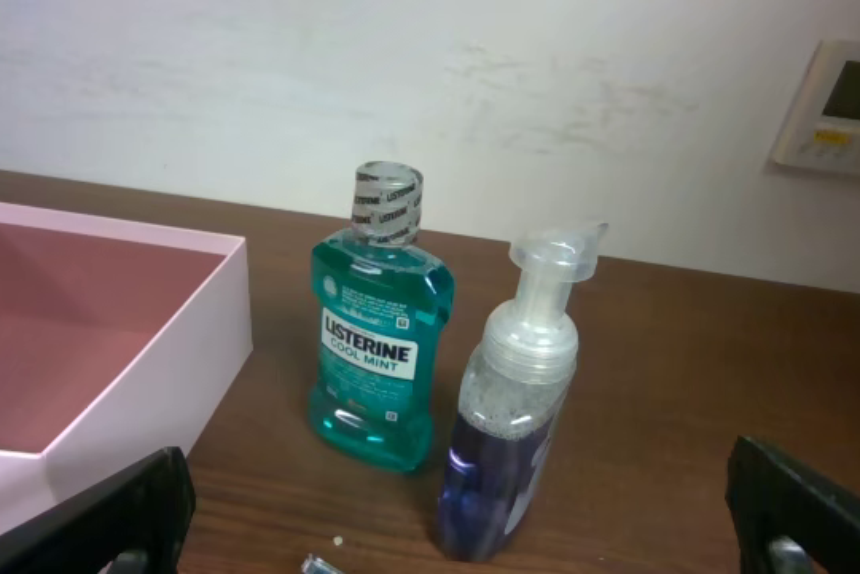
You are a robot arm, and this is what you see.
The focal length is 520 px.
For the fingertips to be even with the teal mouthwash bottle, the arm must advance one hundred fifty-one millimetres.
